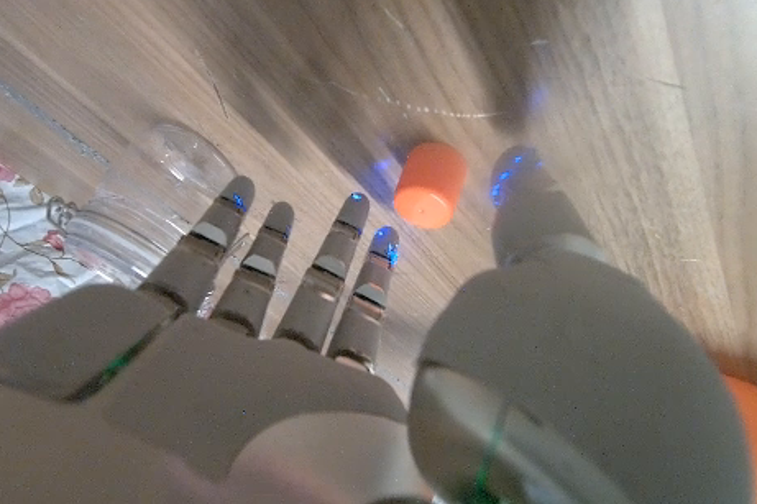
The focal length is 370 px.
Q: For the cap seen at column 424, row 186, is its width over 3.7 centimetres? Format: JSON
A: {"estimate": false}
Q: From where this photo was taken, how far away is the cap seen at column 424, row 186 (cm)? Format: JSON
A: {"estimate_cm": 14.6}
